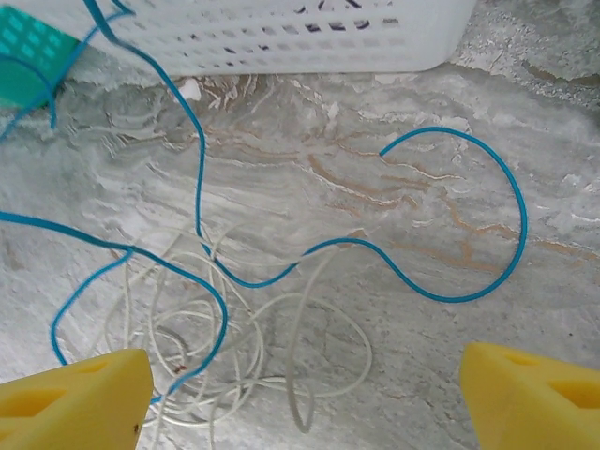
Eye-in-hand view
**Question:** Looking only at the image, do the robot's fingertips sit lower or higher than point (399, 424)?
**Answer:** Higher.

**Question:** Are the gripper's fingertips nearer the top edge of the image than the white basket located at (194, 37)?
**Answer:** No.

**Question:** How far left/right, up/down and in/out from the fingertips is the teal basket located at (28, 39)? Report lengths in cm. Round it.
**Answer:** 19 centimetres to the left; 8 centimetres up; 22 centimetres forward.

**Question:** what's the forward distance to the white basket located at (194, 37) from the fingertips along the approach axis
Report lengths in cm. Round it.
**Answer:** 12 centimetres.

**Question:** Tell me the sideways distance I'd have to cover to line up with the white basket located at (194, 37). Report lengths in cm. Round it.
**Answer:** 5 centimetres to the left.

